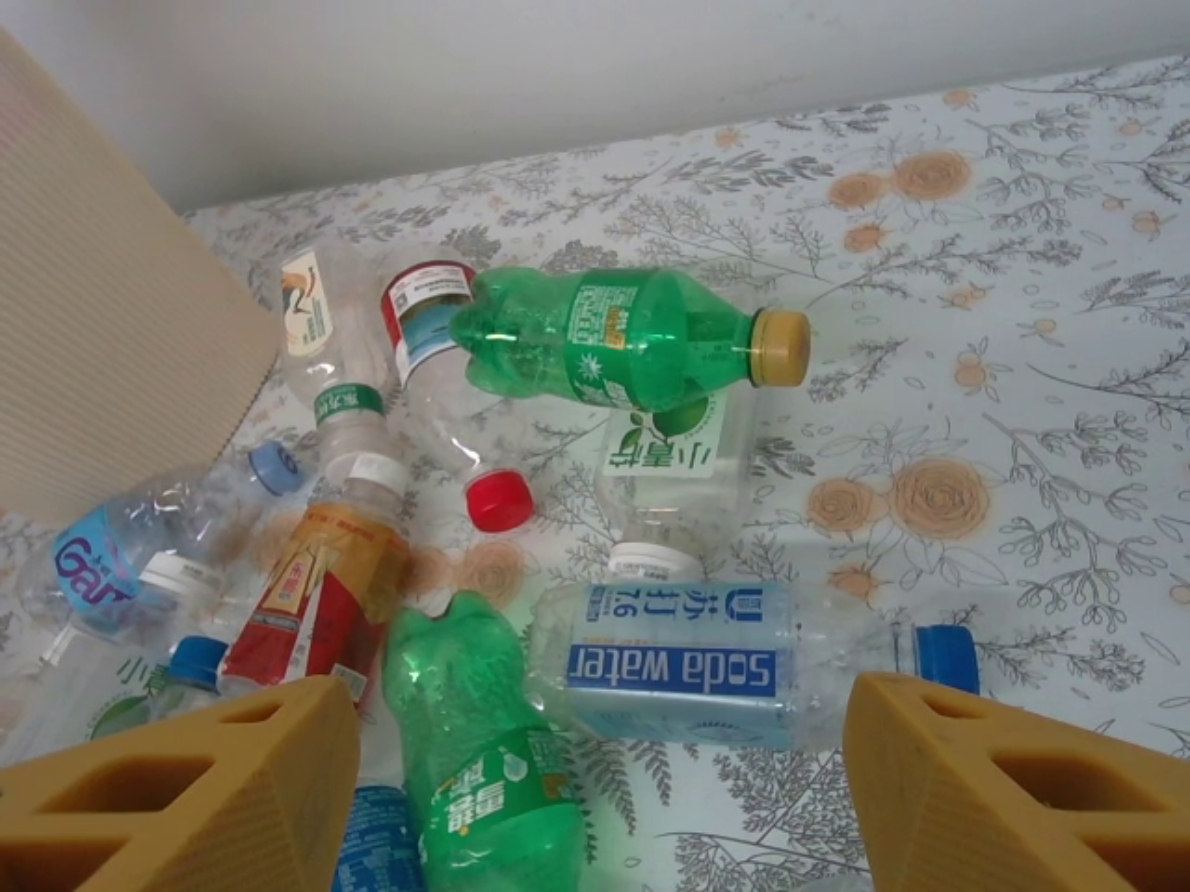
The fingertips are 22.1 cm off the table.
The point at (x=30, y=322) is 14.5 cm above the table.
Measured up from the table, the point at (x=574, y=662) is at 6.0 cm.
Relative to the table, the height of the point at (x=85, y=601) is 4.2 cm.
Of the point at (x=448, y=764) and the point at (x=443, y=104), the point at (x=448, y=764) is higher.
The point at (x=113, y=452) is 6.2 cm above the table.
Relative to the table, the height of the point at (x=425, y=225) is 0.0 cm.
